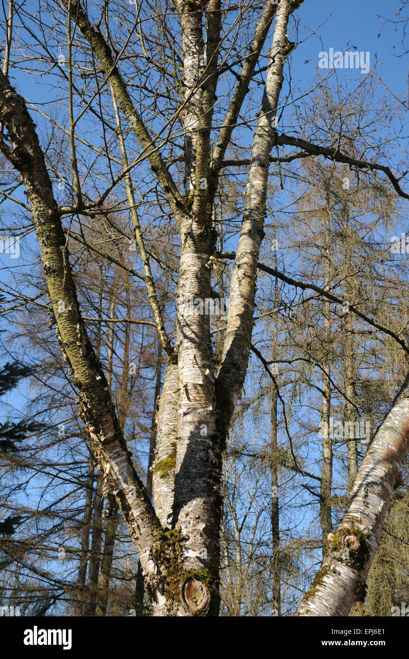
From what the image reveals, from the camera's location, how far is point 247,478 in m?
9.73

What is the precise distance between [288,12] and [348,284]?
4709mm

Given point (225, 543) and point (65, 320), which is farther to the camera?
point (225, 543)

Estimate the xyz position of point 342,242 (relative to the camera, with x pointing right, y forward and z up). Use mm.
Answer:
(2790, 10070, 1750)

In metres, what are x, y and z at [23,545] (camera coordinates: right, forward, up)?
(-2.95, 8.10, -3.51)

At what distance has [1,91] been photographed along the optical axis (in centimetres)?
232

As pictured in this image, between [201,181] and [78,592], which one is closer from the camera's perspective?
[201,181]

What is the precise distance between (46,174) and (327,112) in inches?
156

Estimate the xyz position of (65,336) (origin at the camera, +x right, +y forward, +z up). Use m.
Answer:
(-0.66, 2.37, -0.03)

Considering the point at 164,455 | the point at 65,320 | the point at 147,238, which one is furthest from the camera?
the point at 147,238

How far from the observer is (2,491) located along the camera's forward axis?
9336 millimetres

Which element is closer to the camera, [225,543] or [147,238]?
[147,238]

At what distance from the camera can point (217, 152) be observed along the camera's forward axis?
3506mm

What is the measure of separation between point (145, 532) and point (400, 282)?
7.20m

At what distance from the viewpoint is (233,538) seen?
32.3ft

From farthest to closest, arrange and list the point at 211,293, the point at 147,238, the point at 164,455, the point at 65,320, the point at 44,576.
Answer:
1. the point at 44,576
2. the point at 147,238
3. the point at 211,293
4. the point at 164,455
5. the point at 65,320

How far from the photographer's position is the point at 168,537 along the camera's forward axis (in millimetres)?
2174

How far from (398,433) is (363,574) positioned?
71 centimetres

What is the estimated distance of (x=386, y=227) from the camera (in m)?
9.27

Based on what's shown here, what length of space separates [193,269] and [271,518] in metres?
8.37

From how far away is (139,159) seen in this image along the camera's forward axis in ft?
7.87

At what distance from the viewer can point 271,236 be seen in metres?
10.5

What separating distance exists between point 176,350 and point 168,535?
1.16 metres
